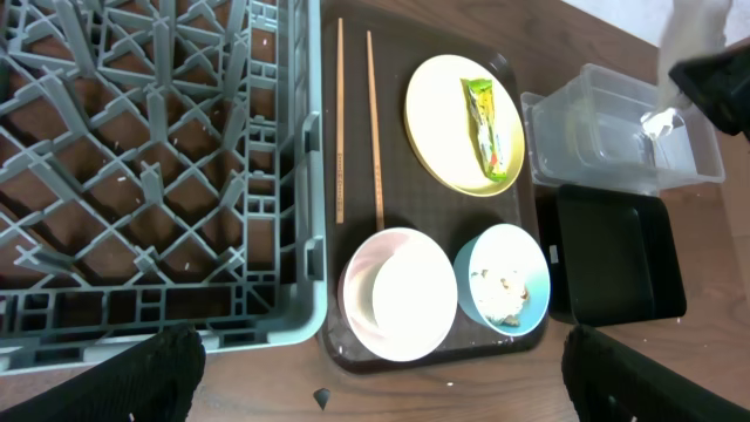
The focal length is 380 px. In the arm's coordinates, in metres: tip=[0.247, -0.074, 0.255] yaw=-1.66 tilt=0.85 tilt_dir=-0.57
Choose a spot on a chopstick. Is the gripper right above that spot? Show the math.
Chopstick: pixel (370, 62)
Going straight down, the gripper lands at: (239, 325)
Offset right in the picture ≈ 0.123 m
Offset up in the picture ≈ 0.291 m
Picture right, in the arm's axes = (cos(yaw), sin(yaw)) = (cos(-1.66), sin(-1.66)) = (-0.089, -0.996)
Picture up, in the arm's axes = (-sin(yaw), cos(yaw)) = (0.996, -0.089)
Move = offset right × picture right + offset up × picture up = 0.123 × (-0.089, -0.996) + 0.291 × (0.996, -0.089) = (0.279, -0.148) m
New position = tip + move = (0.247, -0.074) + (0.279, -0.148) = (0.526, -0.222) m
Length of the move = √(0.279² + (-0.148)²) = 0.316 m
Lined up (within 0.02 m)? 0.316 ≥ 0.02, so no
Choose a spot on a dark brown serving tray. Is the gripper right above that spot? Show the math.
Dark brown serving tray: pixel (451, 216)
Going straight down, the gripper lands at: (239, 325)
Offset right in the picture ≈ 0.237 m
Offset up in the picture ≈ 0.124 m
Picture right, in the arm's axes = (cos(yaw), sin(yaw)) = (cos(-1.66), sin(-1.66)) = (-0.089, -0.996)
Picture up, in the arm's axes = (-sin(yaw), cos(yaw)) = (0.996, -0.089)
Move = offset right × picture right + offset up × picture up = 0.237 × (-0.089, -0.996) + 0.124 × (0.996, -0.089) = (0.102, -0.247) m
New position = tip + move = (0.247, -0.074) + (0.102, -0.247) = (0.349, -0.321) m
Length of the move = √(0.102² + (-0.247)²) = 0.267 m
Lined up (within 0.02 m)? 0.267 ≥ 0.02, so no
